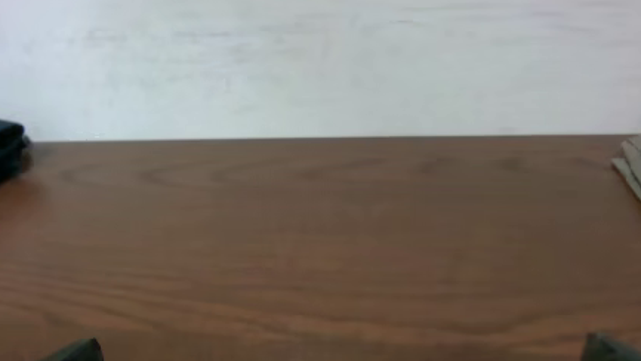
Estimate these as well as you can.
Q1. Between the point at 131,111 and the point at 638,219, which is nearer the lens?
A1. point at 638,219

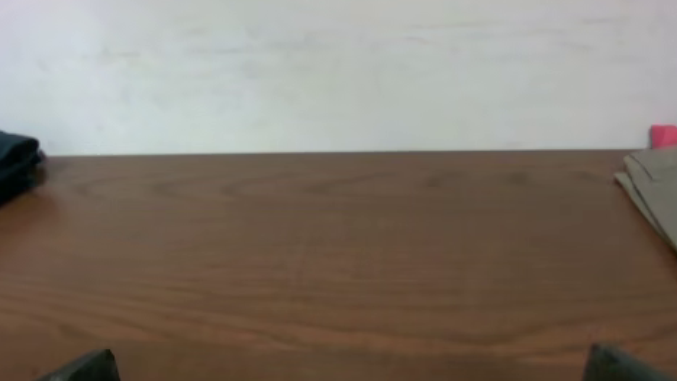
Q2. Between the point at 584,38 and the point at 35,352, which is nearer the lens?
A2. point at 35,352

